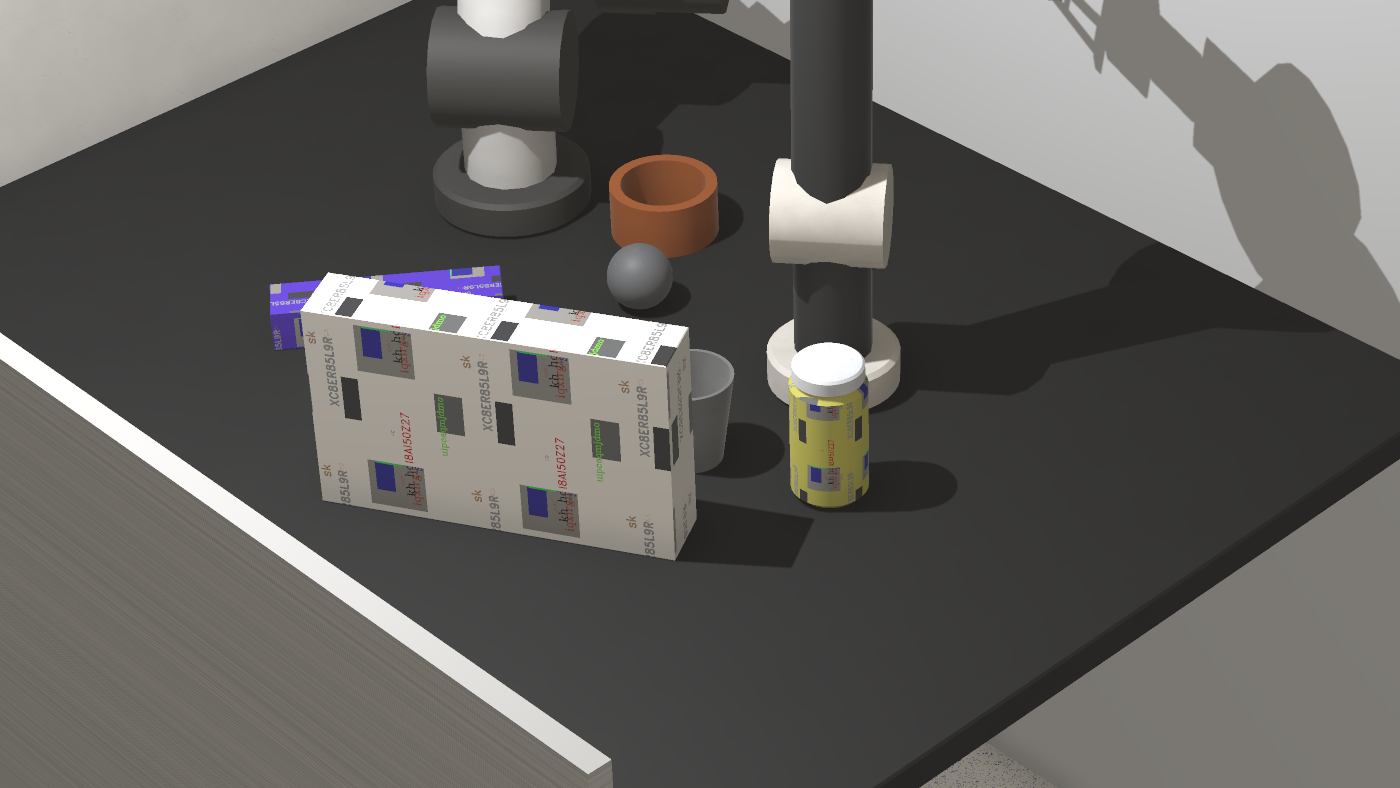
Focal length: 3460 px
Input: What depth would a depth sensor at the camera report for the ball at (639, 276)? Give it in metres. Answer in a sentence.
Output: Its depth is about 2.94 metres.
Input: I'd like to know the distance between the spot at (546, 482) and the spot at (666, 391). Give it in metres. Tell me briefly.
Output: 0.15 metres or so.
Input: Which has more distance from the camera: the box at (502, 414) or the spot at (655, 197)? Answer in a sentence.
Output: The spot at (655, 197) is more distant.
Input: Depth of the jar at (829, 425) from the viewer? Give it in metres. Tell me briefly.
Output: Looks like 2.69 metres.
Input: What's the depth to the spot at (365, 253)? Give it in metres. Tell me briefly.
Output: Around 3.07 metres.
Input: How far does the box at (502, 414) sit from the ball at (639, 276)? Give it in metres. Tell me briefly.
Output: Estimated: 0.32 metres.
Input: distance between the jar at (829, 425) and the spot at (707, 725)? Give it in metres. Tell me briefly.
Output: approx 0.28 metres
